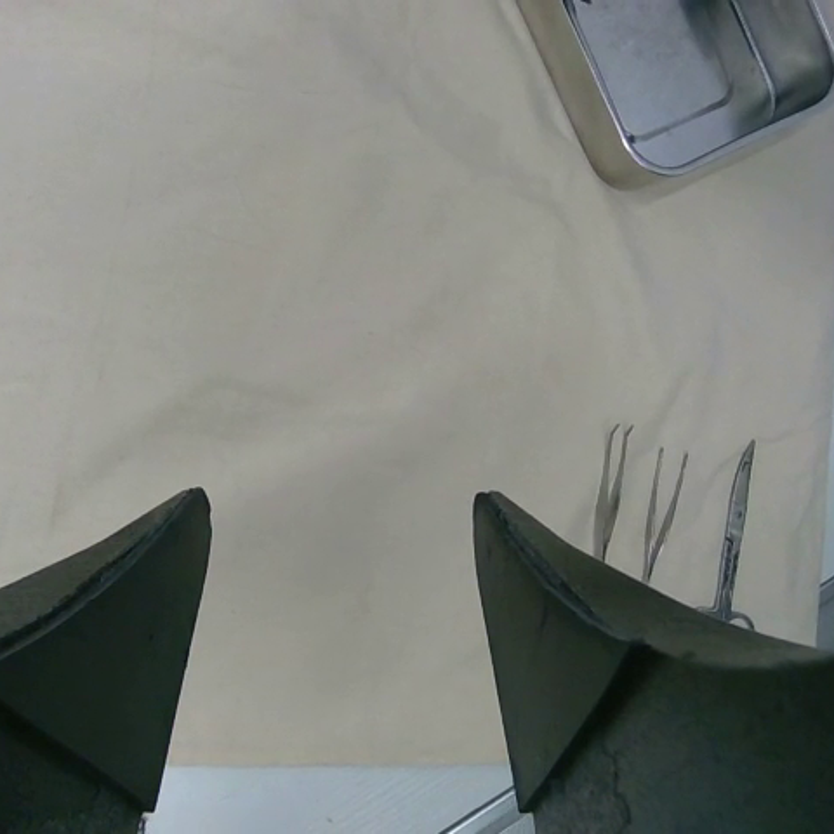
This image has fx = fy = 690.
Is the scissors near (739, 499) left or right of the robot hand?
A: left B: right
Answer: B: right
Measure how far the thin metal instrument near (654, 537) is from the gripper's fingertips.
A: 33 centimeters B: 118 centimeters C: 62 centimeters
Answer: A: 33 centimeters
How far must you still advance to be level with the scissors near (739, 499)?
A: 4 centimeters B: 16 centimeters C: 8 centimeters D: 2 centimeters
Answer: B: 16 centimeters
